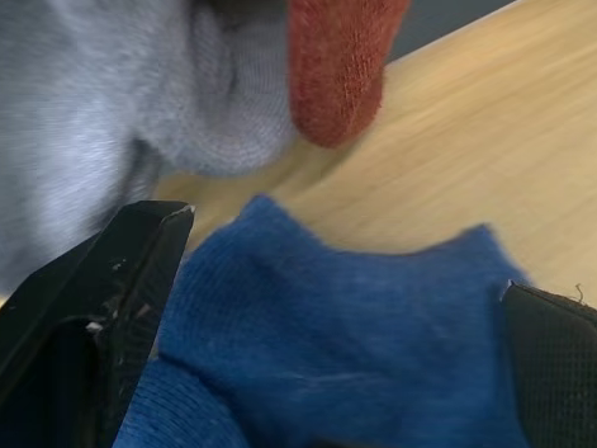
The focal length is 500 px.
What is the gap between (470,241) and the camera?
12.0 centimetres

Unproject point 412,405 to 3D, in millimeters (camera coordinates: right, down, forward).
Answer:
(24, 39, 105)

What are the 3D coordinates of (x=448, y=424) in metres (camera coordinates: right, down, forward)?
(0.032, 0.043, 0.103)

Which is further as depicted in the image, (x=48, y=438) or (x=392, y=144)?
(x=392, y=144)

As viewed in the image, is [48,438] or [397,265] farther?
[397,265]

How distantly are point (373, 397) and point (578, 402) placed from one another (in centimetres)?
4.1

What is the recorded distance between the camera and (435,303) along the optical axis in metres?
0.11

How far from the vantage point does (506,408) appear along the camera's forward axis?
0.345ft

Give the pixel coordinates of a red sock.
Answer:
(339, 33)

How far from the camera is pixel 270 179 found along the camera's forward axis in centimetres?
13.0

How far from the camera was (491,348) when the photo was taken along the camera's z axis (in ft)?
0.35

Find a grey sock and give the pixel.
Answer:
(105,71)

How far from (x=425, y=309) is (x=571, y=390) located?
3.5 cm

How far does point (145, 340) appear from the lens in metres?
0.08

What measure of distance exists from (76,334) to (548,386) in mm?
78

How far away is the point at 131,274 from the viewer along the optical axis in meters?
0.07

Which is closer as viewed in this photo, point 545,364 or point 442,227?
point 545,364

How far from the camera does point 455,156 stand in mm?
133
